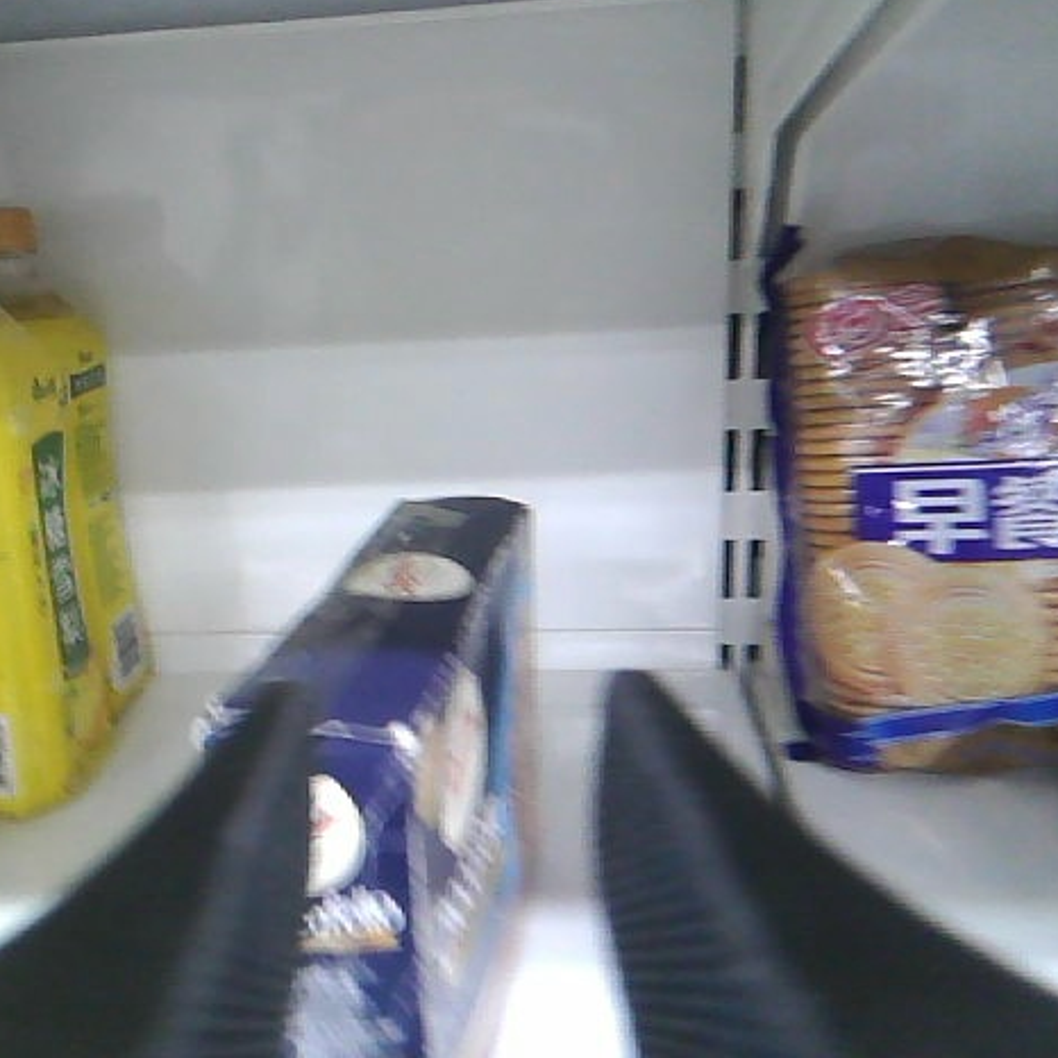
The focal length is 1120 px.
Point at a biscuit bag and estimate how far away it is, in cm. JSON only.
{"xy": [979, 427], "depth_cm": 37.8}
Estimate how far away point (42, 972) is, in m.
0.067
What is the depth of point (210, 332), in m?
0.486
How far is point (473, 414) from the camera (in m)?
0.485
